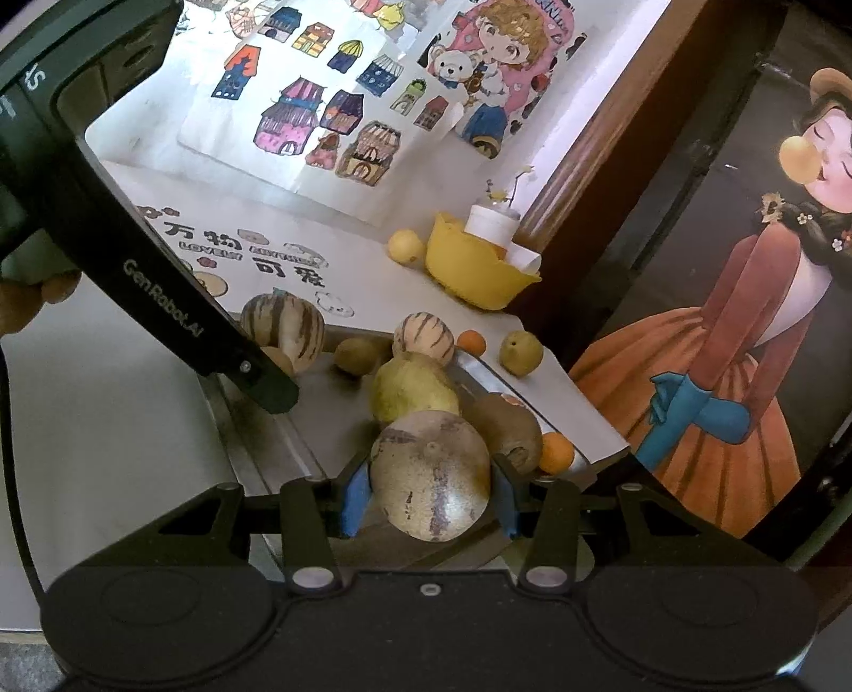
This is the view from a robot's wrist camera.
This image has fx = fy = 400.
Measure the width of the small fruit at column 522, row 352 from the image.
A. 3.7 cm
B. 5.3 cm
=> B
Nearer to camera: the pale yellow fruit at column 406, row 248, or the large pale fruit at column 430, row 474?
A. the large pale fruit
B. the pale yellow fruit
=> A
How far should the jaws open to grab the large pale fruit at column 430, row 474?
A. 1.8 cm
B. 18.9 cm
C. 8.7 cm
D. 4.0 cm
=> D
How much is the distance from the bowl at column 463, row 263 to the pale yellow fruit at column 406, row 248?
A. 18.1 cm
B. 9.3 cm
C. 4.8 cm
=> B
